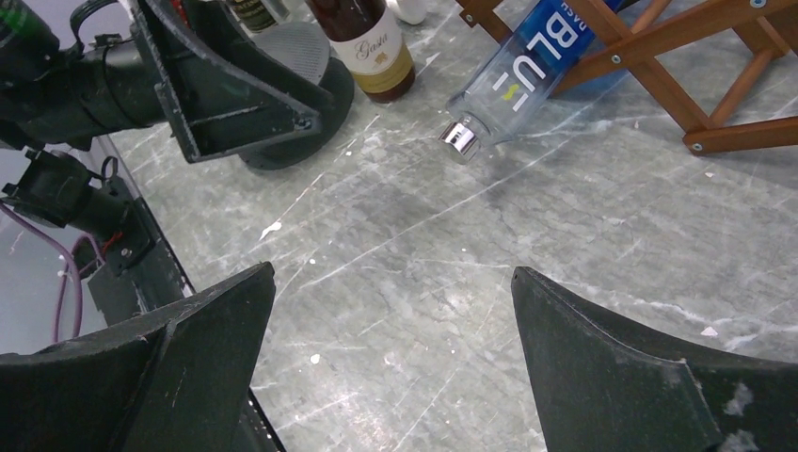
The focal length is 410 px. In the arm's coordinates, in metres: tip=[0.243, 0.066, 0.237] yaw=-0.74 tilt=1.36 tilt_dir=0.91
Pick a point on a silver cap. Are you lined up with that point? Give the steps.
Silver cap: at (458, 137)
Spot straight below the gripper: (499, 365)
Gap right in the image ≈ -0.002 m
Gap up in the image ≈ 0.176 m
Image right, in the arm's axes = (cos(yaw), sin(yaw)) = (cos(-0.74), sin(-0.74)) = (0.738, -0.674)
Image up, in the arm's axes = (-sin(yaw), cos(yaw)) = (0.674, 0.738)
Move = gap right × image right + gap up × image up = -0.002 × (0.738, -0.674) + 0.176 × (0.674, 0.738) = (0.117, 0.131) m
Goal = tip + move = (0.243, 0.066) + (0.117, 0.131) = (0.360, 0.197) m
Length of the move = √(0.117² + 0.131²) = 0.176 m
Lined up (within 0.02 m)? 0.176 ≥ 0.02, so no
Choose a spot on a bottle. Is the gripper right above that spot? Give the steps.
Bottle: at (356, 21)
Spot straight below the gripper: (499, 365)
Gap right in the image ≈ -0.091 m
Gap up in the image ≈ 0.324 m
Image right, in the arm's axes = (cos(yaw), sin(yaw)) = (cos(-0.74), sin(-0.74)) = (0.738, -0.674)
Image up, in the arm's axes = (-sin(yaw), cos(yaw)) = (0.674, 0.738)
Move = gap right × image right + gap up × image up = -0.091 × (0.738, -0.674) + 0.324 × (0.674, 0.738) = (0.151, 0.300) m
Goal = tip + move = (0.243, 0.066) + (0.151, 0.300) = (0.394, 0.366) m
Length of the move = √(0.151² + 0.300²) = 0.336 m
Lined up (within 0.02 m)? 0.336 ≥ 0.02, so no
